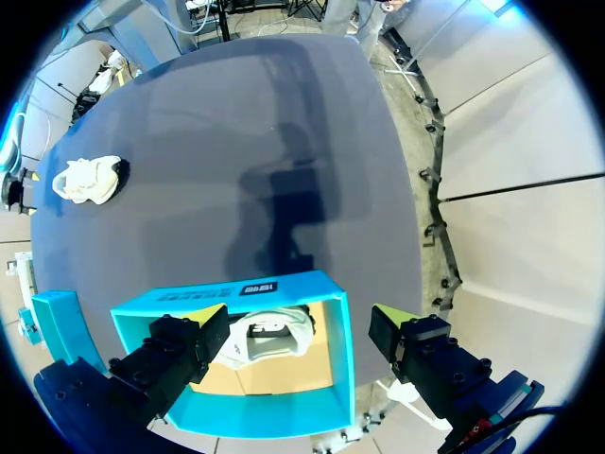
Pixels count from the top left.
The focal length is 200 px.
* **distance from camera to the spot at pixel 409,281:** 391mm.
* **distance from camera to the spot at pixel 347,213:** 375mm.
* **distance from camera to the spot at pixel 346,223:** 375mm.
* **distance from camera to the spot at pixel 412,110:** 1252mm.
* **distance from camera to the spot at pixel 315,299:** 225mm.
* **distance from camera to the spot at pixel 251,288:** 296mm.
